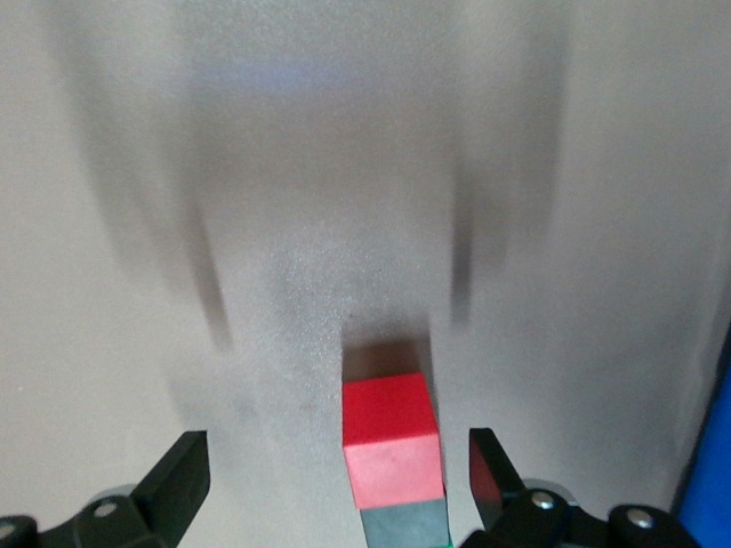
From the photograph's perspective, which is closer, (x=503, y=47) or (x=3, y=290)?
(x=503, y=47)

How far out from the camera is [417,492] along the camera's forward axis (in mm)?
169

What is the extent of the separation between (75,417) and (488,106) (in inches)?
8.10

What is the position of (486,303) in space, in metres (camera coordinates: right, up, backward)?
(0.047, -0.011, -0.177)

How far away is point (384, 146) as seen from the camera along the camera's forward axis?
0.147 meters

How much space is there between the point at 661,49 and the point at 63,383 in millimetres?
251

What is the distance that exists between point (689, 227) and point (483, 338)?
0.089m

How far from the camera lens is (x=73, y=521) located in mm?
100

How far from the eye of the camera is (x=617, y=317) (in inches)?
7.26

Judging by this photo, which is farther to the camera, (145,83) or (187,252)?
(187,252)

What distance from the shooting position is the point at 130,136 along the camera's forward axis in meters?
0.140

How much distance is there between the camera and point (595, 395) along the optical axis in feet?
0.665

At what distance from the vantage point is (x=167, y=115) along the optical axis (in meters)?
0.138

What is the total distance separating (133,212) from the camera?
0.151 m

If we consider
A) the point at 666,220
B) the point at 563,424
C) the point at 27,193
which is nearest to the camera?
the point at 27,193

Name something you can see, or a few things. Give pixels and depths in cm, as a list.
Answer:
- red cube (391, 438): 15.8 cm

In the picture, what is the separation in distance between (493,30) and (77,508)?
0.887ft

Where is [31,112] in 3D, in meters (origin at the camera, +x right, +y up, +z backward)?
(-0.104, 0.051, -0.135)
